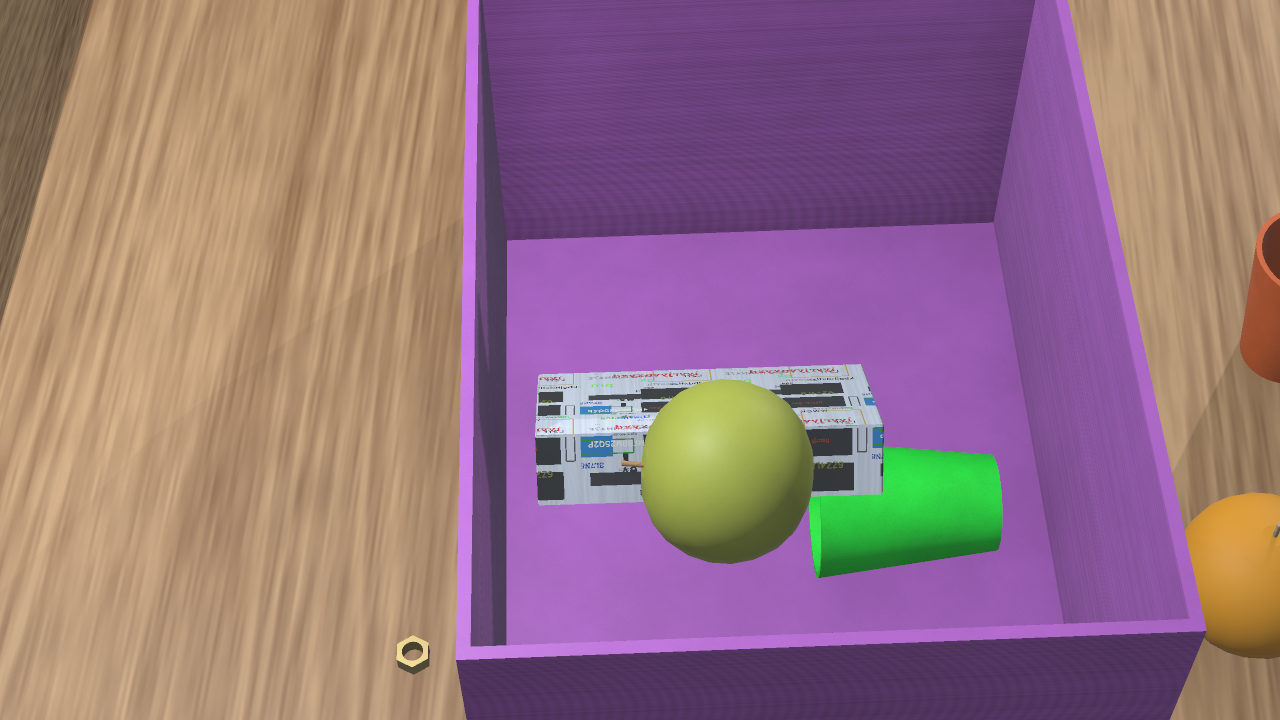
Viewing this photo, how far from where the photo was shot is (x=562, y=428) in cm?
101.3

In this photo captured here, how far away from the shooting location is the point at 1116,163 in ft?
4.203

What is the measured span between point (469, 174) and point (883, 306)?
31.9 centimetres

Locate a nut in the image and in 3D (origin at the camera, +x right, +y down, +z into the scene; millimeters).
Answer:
[409,646], at (-119, 148, 1088)

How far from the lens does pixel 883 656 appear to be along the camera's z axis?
0.851m

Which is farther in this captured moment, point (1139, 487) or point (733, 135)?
point (733, 135)

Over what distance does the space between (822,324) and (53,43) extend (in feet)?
4.285

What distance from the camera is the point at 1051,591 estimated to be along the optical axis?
1.103 metres

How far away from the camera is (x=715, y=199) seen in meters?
1.225

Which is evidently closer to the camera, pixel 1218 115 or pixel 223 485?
pixel 223 485

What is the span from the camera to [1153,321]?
1.210 m

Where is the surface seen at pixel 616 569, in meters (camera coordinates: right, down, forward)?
(-0.012, 0.111, 1.114)

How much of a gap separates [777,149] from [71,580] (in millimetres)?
452

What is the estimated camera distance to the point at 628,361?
1195mm

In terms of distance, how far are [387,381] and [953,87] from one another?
355mm

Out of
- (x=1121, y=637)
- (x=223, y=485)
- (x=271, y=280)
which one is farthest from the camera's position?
(x=271, y=280)

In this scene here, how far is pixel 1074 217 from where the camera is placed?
1.031 meters

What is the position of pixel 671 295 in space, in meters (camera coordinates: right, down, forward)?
(0.018, -0.037, 1.222)
